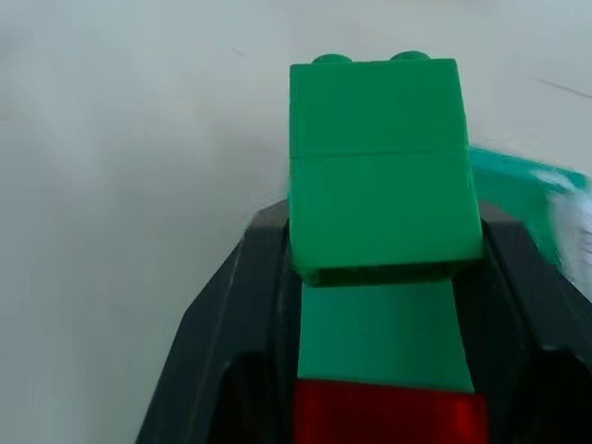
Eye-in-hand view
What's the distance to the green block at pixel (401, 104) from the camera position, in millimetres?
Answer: 83
